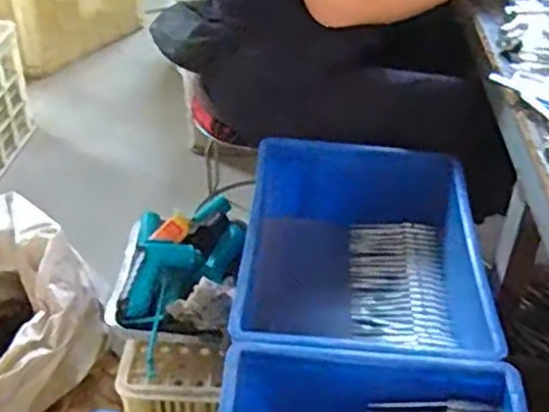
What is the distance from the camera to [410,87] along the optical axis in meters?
1.143

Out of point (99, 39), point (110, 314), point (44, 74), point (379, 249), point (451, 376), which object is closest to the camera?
point (451, 376)

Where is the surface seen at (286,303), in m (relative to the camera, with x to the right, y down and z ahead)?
(0.019, 0.152, 1.093)

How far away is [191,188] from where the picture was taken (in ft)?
5.617

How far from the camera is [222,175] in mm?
1590

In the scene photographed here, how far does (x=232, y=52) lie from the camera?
3.737 feet

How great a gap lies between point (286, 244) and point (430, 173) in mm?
247

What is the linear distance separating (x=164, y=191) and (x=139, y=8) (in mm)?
944

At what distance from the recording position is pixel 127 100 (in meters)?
2.058

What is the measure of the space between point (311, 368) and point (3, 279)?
23.05 inches

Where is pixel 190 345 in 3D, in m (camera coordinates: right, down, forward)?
(-0.110, 0.184, 0.920)

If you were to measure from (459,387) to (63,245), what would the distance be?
1.967 ft

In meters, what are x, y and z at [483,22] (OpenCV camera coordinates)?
(0.299, -0.262, 1.005)

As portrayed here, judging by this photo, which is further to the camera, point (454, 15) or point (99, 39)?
point (99, 39)

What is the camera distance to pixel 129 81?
6.784 ft

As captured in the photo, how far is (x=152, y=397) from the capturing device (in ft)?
2.828

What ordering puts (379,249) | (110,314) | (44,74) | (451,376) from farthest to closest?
1. (44,74)
2. (379,249)
3. (110,314)
4. (451,376)

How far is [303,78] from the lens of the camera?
1.157 metres

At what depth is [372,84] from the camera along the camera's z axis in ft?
3.777

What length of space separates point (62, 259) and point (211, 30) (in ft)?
1.445

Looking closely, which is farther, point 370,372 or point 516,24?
point 516,24

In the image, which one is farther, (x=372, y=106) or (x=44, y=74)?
(x=44, y=74)

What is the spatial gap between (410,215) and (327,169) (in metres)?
0.154
